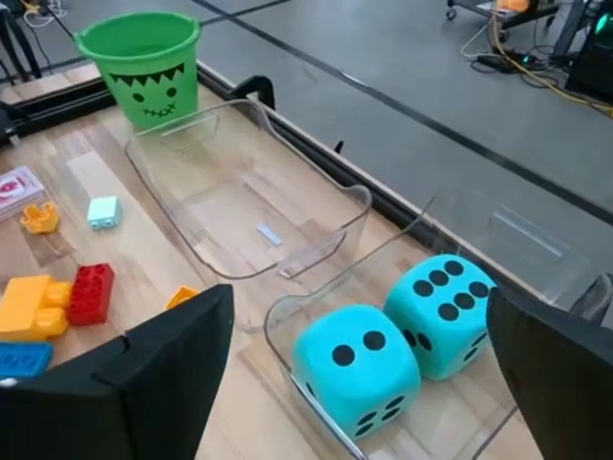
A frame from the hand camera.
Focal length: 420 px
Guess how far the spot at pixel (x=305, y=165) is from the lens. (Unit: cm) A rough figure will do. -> Around 61 centimeters.
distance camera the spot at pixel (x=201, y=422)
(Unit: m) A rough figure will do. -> About 0.09 meters from the camera.
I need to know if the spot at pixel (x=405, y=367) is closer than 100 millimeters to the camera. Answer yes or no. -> No.
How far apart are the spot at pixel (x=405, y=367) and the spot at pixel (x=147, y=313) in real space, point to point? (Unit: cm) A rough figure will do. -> About 27 centimeters, straight-line.
